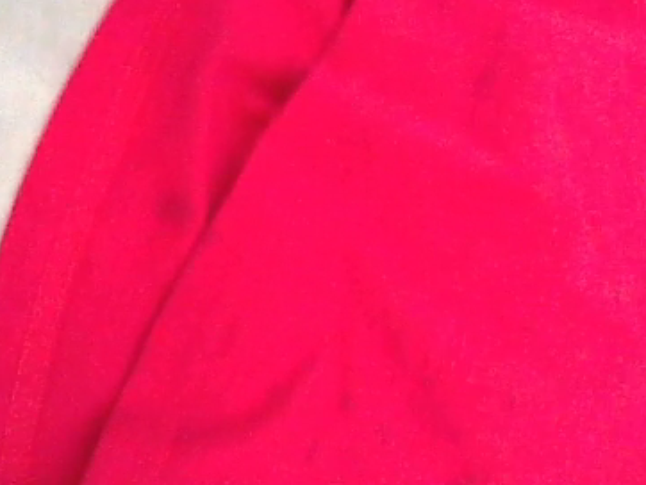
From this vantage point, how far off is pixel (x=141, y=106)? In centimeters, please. About 21.2 cm
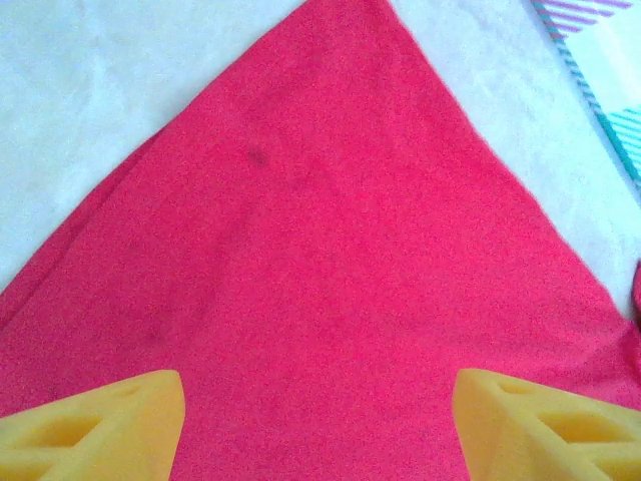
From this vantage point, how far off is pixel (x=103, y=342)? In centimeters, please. About 19.5 cm
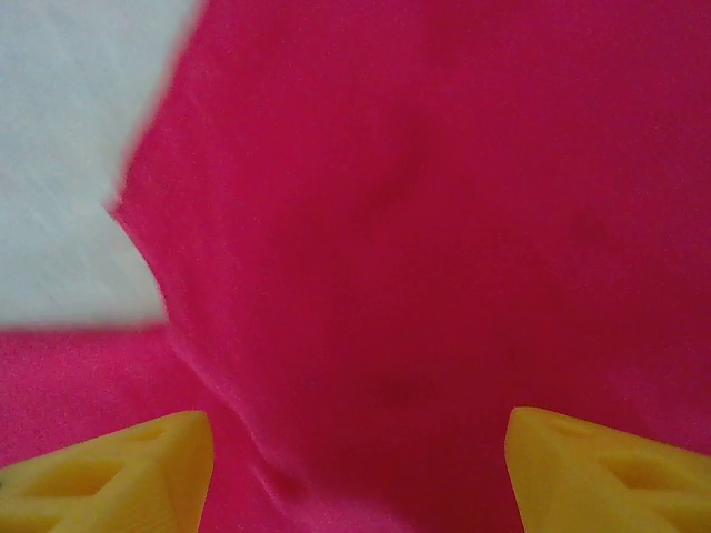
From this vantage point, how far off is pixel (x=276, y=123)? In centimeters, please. About 13.9 cm
